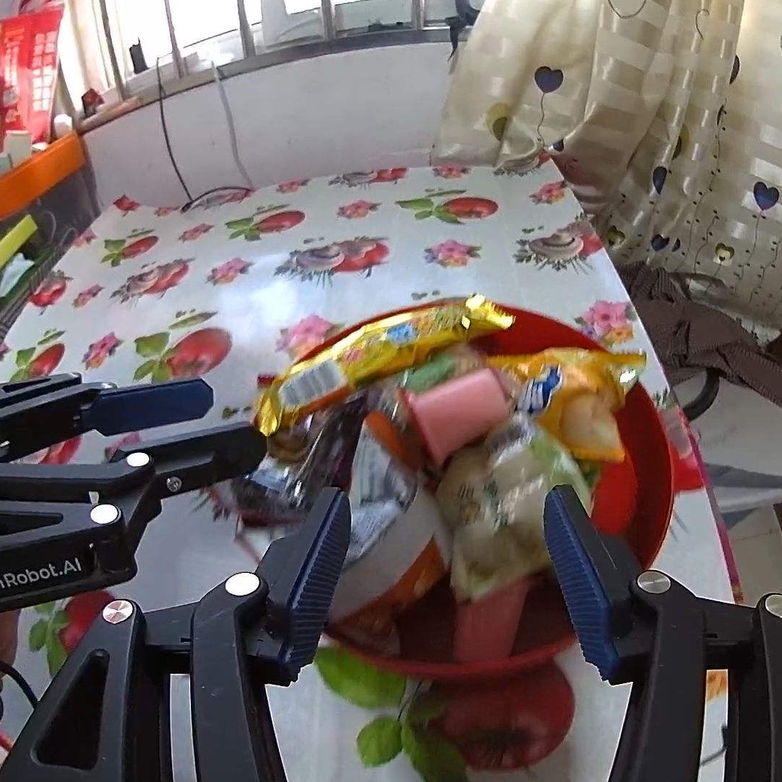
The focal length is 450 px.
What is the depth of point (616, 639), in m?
0.067
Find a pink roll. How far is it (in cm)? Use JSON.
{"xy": [465, 406], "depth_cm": 19.5}
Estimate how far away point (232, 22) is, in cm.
49.7
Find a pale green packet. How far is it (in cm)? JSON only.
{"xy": [504, 489], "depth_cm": 17.2}
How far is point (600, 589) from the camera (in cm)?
7.6
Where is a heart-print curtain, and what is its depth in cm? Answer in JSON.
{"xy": [701, 68], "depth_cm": 45.0}
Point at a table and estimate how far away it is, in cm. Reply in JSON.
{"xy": [301, 250], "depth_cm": 46.1}
